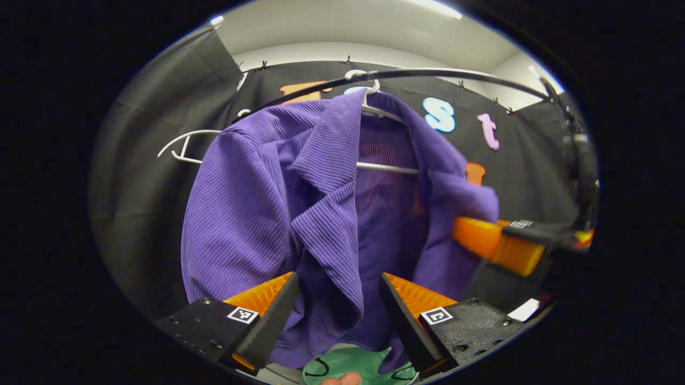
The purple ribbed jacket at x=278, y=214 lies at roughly 14.3 cm from the camera.
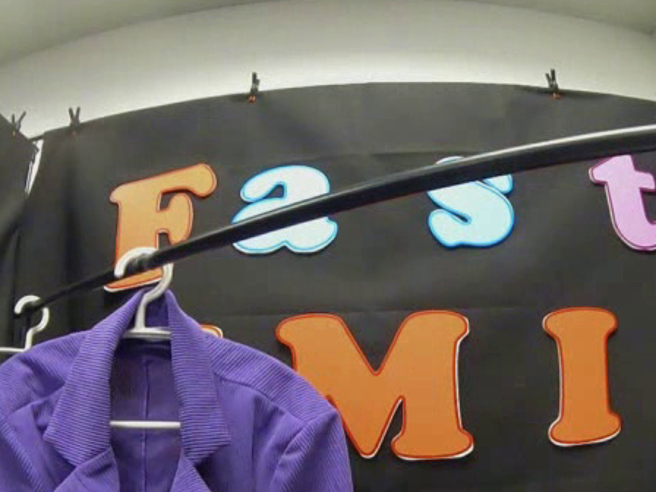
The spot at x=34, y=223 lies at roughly 117.8 cm from the camera.
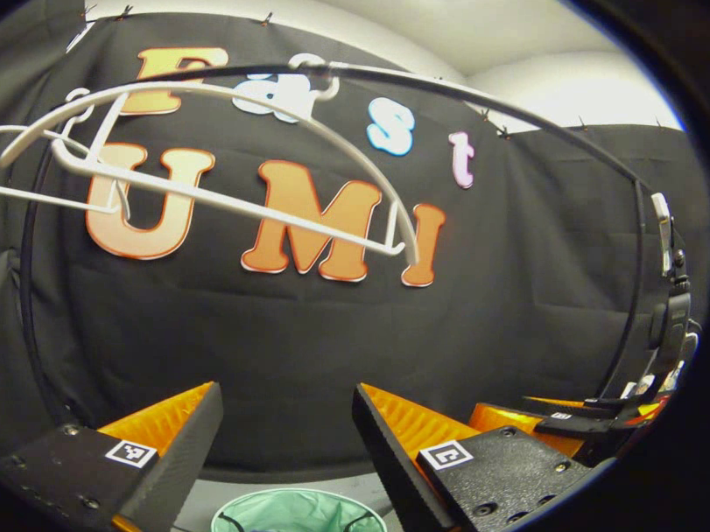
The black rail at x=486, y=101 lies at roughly 21.8 cm from the camera.
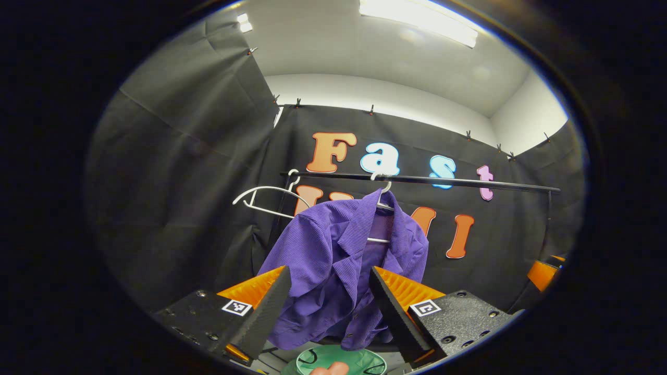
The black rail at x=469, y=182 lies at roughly 31.3 cm from the camera.
